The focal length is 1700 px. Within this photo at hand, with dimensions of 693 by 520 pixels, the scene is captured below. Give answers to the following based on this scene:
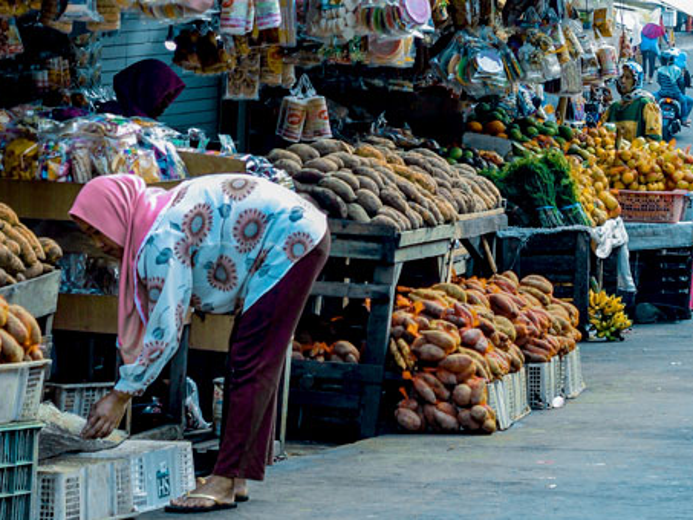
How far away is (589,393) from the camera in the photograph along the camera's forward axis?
33.4 feet

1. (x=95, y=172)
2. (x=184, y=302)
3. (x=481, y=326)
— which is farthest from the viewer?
(x=481, y=326)

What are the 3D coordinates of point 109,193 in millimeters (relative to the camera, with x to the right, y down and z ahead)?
(-839, -236, 6072)

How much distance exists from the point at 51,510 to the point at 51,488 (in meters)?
0.07

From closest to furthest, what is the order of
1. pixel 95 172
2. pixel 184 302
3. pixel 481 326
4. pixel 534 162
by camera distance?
pixel 184 302 < pixel 95 172 < pixel 481 326 < pixel 534 162

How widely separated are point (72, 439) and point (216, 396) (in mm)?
2156

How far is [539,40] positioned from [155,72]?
4.55 m

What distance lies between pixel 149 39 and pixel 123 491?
6.03 metres

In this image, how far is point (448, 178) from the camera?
10.3 meters

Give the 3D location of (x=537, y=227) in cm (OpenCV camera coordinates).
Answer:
(134, -23, 1186)

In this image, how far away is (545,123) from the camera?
48.0ft

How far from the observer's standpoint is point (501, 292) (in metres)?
10.1

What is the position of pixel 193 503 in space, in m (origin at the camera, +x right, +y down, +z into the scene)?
(-0.57, 0.92, 6.43)

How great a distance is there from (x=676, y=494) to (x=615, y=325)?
18.9ft

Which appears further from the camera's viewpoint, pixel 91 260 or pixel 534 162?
pixel 534 162

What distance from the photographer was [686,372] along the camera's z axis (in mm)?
11036

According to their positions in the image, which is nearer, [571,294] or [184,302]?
[184,302]

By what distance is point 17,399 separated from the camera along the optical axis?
570cm

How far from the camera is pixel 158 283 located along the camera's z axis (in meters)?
6.04

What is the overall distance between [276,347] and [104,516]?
0.88 meters

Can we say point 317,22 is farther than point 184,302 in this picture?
Yes

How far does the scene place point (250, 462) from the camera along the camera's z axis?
253 inches

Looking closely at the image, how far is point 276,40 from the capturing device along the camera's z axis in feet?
32.3
